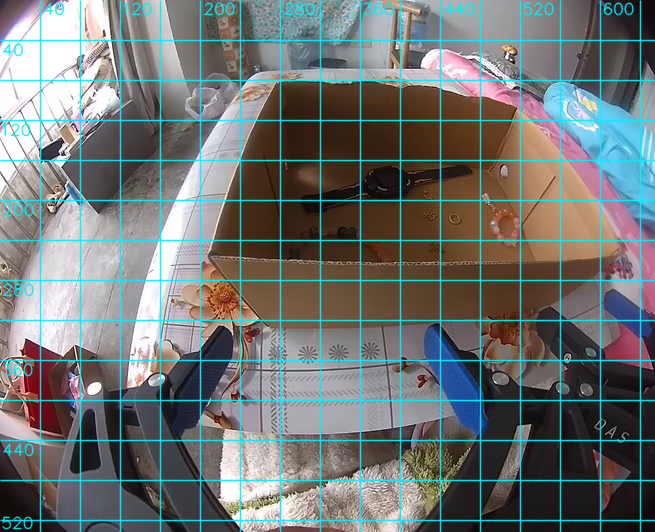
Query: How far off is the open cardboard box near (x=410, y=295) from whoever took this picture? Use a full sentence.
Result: In camera coordinates, the open cardboard box near (x=410, y=295) has a depth of 0.138 m.
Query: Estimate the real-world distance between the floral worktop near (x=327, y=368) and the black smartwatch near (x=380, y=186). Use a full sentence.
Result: From the floral worktop near (x=327, y=368) to the black smartwatch near (x=380, y=186) it is 0.191 m.
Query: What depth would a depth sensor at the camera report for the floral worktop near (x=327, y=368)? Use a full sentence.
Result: The distance from the camera to the floral worktop near (x=327, y=368) is 0.185 m.
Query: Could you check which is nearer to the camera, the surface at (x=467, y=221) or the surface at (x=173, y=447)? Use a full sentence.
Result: Of the surface at (x=467, y=221) and the surface at (x=173, y=447), nearest the camera position is the surface at (x=173, y=447).
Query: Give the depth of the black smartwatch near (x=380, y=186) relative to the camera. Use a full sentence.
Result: Measured from the camera, the black smartwatch near (x=380, y=186) is 0.262 m away.
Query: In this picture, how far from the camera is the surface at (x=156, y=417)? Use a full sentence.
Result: The camera depth at the surface at (x=156, y=417) is 0.047 m.
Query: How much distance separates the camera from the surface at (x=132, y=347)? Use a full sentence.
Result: The depth of the surface at (x=132, y=347) is 0.195 m.
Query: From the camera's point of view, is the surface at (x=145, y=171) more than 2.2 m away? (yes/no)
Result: no
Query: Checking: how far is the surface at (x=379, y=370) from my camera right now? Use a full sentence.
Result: The z-distance from the camera to the surface at (x=379, y=370) is 0.184 m.
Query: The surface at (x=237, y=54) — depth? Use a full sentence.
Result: By my estimate, the surface at (x=237, y=54) is 1.314 m from the camera.
